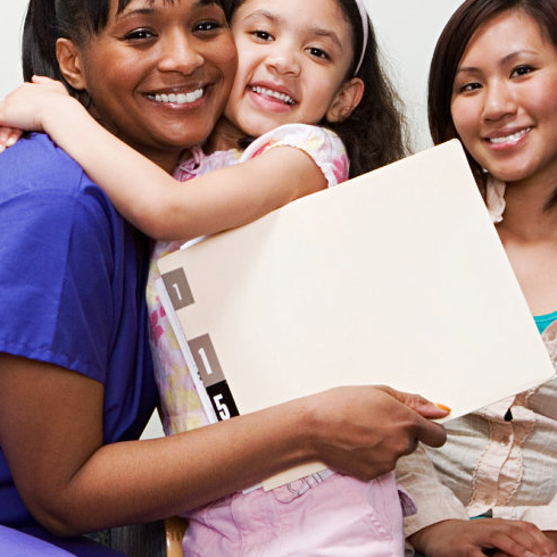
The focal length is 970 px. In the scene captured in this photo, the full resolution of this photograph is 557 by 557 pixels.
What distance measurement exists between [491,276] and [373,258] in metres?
0.14

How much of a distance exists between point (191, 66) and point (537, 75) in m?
0.52

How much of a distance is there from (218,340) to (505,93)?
576 millimetres

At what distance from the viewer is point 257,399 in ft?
3.89

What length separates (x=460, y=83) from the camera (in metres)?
1.47

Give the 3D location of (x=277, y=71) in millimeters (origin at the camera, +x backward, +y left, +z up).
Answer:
(-1306, 1, 275)

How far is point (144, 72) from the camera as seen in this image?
1.21 meters

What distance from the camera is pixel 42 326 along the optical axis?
1056 millimetres

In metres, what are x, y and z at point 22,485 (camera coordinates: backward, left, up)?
(-1.12, 0.30, -0.24)

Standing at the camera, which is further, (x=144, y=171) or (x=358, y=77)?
(x=358, y=77)

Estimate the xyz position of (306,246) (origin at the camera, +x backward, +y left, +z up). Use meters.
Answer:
(-1.18, -0.03, 0.04)

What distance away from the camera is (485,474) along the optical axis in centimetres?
145

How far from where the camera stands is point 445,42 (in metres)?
1.48

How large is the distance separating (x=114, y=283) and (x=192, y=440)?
0.21 meters

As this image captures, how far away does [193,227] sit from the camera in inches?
44.4

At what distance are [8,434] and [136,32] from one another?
1.69ft

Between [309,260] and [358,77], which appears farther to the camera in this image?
[358,77]

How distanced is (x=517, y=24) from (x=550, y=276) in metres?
0.38

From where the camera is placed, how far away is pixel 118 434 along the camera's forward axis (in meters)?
1.22

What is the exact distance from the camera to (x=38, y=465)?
1088 mm

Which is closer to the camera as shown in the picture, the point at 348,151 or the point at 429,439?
the point at 429,439
